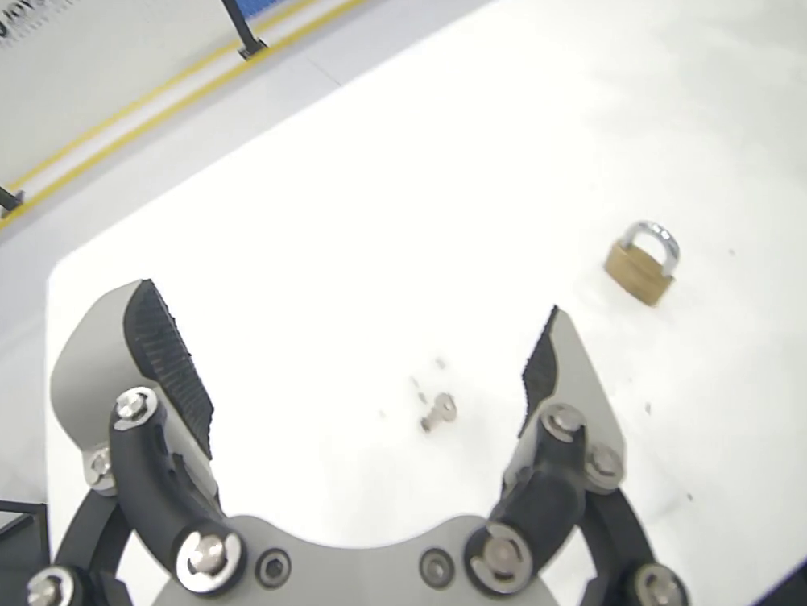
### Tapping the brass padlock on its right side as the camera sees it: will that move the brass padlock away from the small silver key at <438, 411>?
No.

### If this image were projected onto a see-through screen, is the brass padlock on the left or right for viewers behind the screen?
Left.

